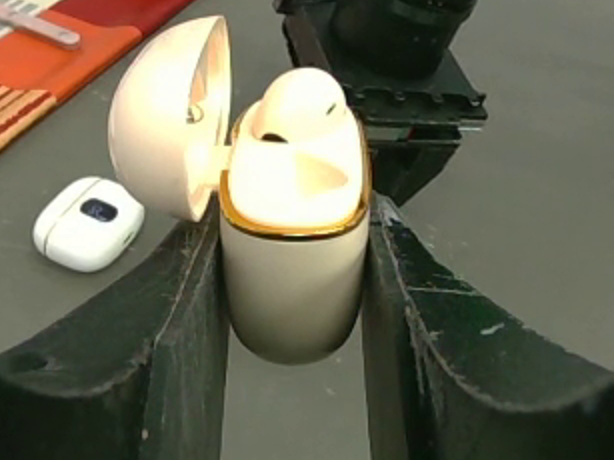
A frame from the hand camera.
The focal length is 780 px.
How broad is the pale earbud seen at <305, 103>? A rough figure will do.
15 mm
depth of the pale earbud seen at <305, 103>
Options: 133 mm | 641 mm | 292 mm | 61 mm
133 mm
